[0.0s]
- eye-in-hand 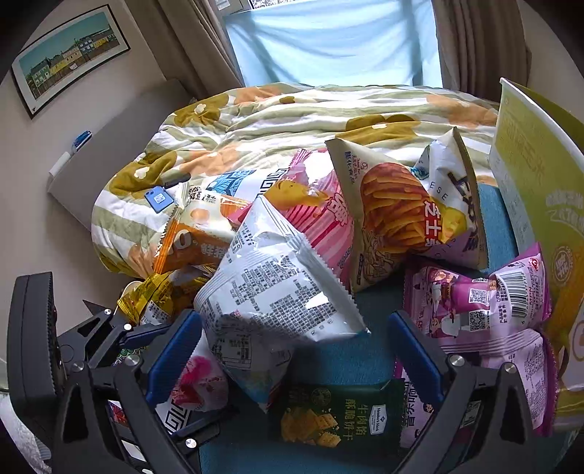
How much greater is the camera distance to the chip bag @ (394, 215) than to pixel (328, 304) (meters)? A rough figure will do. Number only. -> 0.03
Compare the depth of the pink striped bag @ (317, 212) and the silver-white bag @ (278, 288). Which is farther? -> pink striped bag
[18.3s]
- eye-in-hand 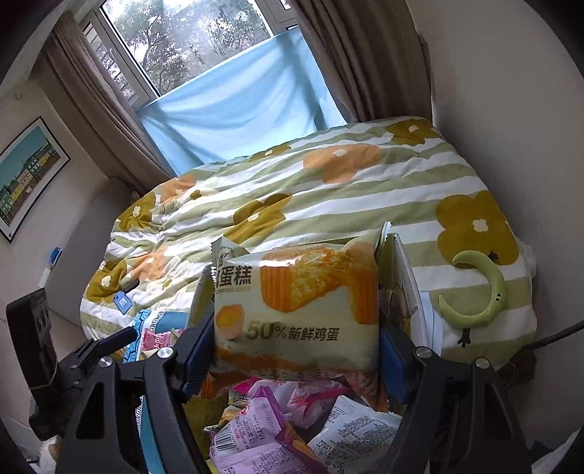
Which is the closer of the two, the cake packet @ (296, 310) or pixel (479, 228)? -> cake packet @ (296, 310)
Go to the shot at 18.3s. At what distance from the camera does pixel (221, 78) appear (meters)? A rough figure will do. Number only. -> 0.95
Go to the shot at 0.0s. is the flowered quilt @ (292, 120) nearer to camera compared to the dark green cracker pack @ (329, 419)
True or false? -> False.
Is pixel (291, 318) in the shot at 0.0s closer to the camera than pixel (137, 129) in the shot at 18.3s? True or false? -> True.
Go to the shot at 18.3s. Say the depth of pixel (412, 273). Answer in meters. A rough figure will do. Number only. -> 0.18
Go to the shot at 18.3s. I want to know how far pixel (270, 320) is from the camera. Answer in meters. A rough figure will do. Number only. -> 0.08
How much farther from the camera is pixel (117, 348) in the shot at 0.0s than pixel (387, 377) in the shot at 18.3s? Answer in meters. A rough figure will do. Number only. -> 0.04
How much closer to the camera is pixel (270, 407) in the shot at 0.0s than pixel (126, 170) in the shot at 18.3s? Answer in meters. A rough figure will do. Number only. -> 1.04
